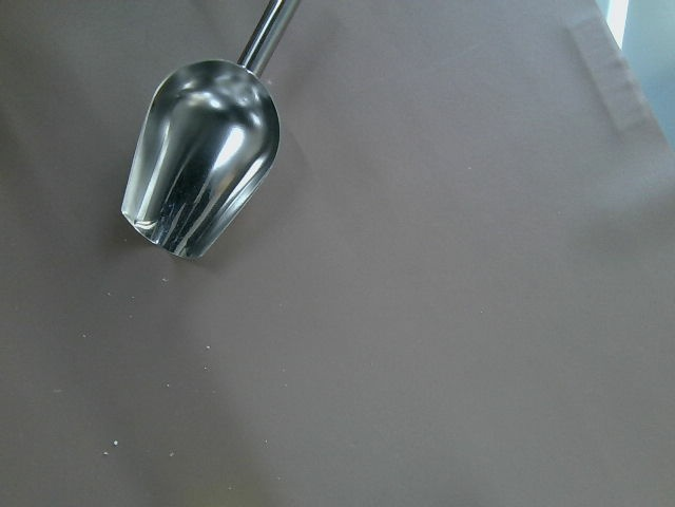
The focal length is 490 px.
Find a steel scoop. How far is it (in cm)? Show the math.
Location: (199, 157)
Edges: (152, 99), (279, 141)
Apparent size = sqrt((279 - 152)^2 + (141 - 99)^2) = 134 px
Actual size: about 9.4 cm
Depth = focal length * actual size / apparent size = 490 * 9.4 / 134 = 34.4 cm
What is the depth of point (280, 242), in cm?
38.7
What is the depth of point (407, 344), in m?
0.390
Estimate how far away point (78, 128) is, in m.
0.382
